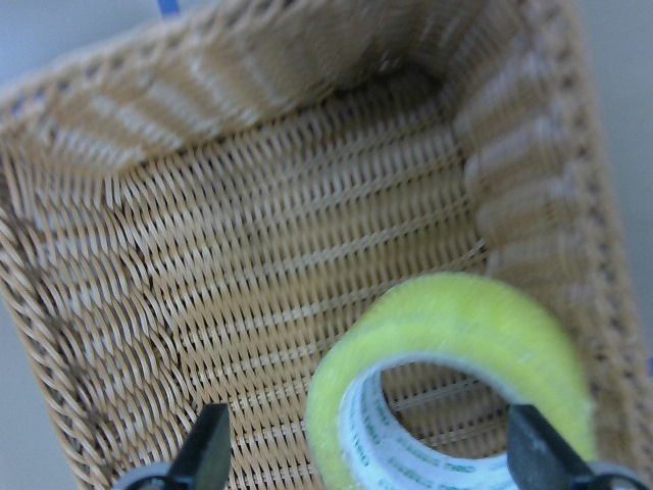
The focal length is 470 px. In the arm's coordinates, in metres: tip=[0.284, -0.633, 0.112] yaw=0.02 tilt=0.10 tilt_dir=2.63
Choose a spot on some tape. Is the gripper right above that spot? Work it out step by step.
Tape: at (470, 324)
Where the gripper would land: (367, 378)
Error right in the picture ~ 0.041 m
Error up in the picture ~ 0.026 m
Picture right, in the arm's axes = (cos(yaw), sin(yaw)) = (cos(0.02), sin(0.02)) = (1.000, 0.020)
Picture up, in the arm's axes = (-sin(yaw), cos(yaw)) = (-0.020, 1.000)
Move = error right * picture right + error up * picture up = 0.041 * (1.000, 0.020) + 0.026 * (-0.020, 1.000) = (0.040, 0.027) m
Target = tip + move = (0.284, -0.633) + (0.040, 0.027) = (0.324, -0.606) m
Length of the move = sqrt(0.040**2 + 0.027**2) = 0.048 m
Lined up (within 0.02 m)? 0.048 >= 0.02, so no
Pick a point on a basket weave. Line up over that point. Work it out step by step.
Basket weave: at (222, 178)
Where the gripper would land: (367, 378)
Error right in the picture ~ -0.075 m
Error up in the picture ~ 0.091 m
Picture right, in the arm's axes = (cos(yaw), sin(yaw)) = (cos(0.02), sin(0.02)) = (1.000, 0.020)
Picture up, in the arm's axes = (-sin(yaw), cos(yaw)) = (-0.020, 1.000)
Move = error right * picture right + error up * picture up = -0.075 * (1.000, 0.020) + 0.091 * (-0.020, 1.000) = (-0.077, 0.089) m
Target = tip + move = (0.284, -0.633) + (-0.077, 0.089) = (0.207, -0.544) m
Length of the move = sqrt((-0.077)**2 + 0.089**2) = 0.118 m
Lined up before moving (within 0.02 m)? 0.118 >= 0.02, so no
